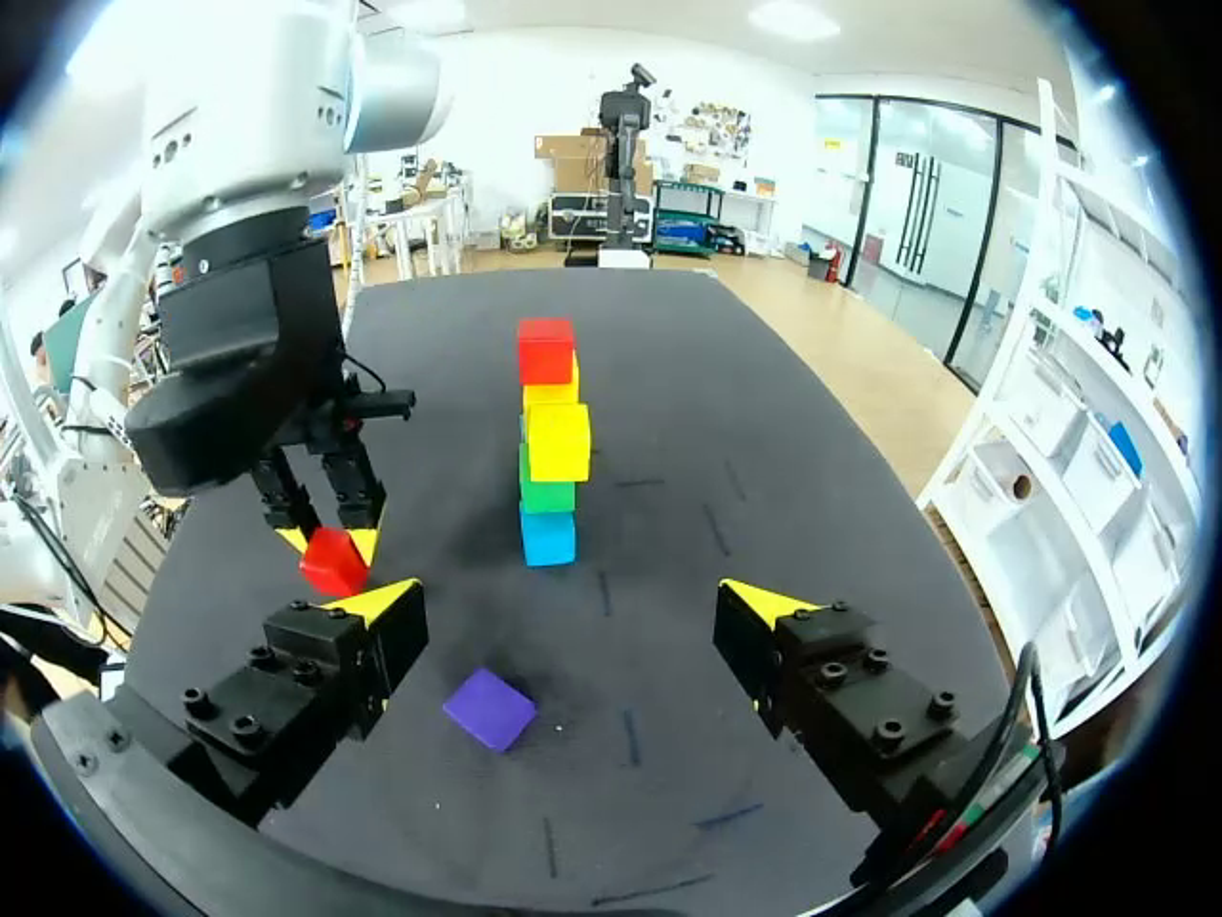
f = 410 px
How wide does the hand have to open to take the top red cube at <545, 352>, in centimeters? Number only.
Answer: 3.1
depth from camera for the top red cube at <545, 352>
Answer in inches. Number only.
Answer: 8.6
